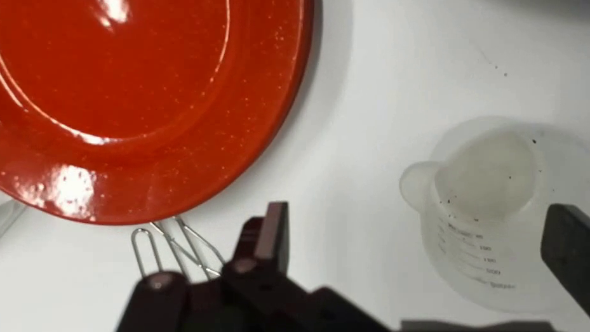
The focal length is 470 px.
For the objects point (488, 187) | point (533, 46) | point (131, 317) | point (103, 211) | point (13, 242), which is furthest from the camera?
point (13, 242)

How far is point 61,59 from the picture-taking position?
0.978ft

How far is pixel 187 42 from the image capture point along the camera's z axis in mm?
276

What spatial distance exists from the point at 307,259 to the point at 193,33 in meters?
0.16

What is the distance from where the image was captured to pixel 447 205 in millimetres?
273

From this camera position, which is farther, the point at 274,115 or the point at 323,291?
the point at 274,115

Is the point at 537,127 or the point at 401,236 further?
the point at 401,236

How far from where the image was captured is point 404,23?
255mm

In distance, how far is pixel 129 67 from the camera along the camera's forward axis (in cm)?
28.9

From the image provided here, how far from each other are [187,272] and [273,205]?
0.20 metres

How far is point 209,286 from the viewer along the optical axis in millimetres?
118

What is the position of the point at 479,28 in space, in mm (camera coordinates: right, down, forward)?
(100, -75, 247)

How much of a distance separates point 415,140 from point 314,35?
0.09 meters

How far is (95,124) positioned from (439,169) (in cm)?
21.5

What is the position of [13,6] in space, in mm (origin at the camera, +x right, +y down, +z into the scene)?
(-171, -97, 296)

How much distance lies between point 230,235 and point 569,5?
240mm

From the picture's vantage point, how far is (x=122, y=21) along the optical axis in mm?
283

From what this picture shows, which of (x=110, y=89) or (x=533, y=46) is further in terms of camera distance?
(x=110, y=89)

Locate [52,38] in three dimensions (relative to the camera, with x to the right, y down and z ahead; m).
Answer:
(-0.148, -0.078, 0.296)

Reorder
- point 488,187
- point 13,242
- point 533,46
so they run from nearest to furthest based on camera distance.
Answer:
point 533,46 < point 488,187 < point 13,242

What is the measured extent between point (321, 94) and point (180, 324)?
19.6cm

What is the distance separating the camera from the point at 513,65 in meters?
0.25

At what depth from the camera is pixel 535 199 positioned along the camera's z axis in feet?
0.85
